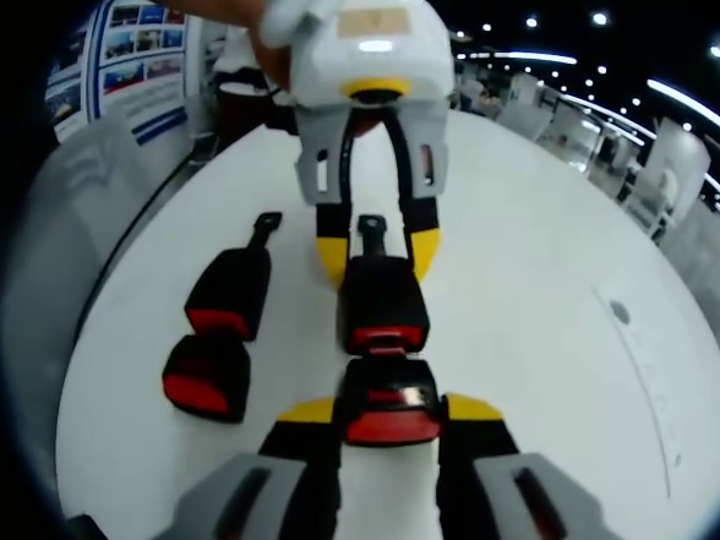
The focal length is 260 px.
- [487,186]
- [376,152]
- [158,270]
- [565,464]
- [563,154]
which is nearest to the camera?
[565,464]

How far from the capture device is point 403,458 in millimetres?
109

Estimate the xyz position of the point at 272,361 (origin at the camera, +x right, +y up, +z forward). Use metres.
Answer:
(-0.056, -0.057, 0.148)

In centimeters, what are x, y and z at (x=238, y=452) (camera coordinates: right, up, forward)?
(-6.9, -9.8, 10.3)

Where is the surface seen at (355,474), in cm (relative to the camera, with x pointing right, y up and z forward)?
(-0.5, -10.5, 10.3)

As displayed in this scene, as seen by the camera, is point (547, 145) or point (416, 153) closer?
point (416, 153)

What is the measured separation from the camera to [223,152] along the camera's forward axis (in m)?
0.449

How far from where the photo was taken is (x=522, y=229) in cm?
29.1

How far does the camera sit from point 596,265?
0.842 feet

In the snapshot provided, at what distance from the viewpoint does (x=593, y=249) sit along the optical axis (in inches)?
11.38

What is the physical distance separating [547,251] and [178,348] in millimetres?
375

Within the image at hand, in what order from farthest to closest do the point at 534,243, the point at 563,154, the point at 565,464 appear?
the point at 563,154, the point at 534,243, the point at 565,464

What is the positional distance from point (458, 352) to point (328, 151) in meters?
0.154

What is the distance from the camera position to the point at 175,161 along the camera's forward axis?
4.493ft

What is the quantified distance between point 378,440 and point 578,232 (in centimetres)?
45.1

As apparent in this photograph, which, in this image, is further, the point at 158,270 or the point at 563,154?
the point at 563,154

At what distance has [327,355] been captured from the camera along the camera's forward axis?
6.09 inches

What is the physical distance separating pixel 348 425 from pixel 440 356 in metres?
0.082

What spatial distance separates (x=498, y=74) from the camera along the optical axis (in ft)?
11.339

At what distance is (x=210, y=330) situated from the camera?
0.141 m

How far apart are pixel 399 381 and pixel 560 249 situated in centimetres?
30.8

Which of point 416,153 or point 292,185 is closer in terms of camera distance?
point 416,153

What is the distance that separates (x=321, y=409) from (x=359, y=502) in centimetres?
6.2
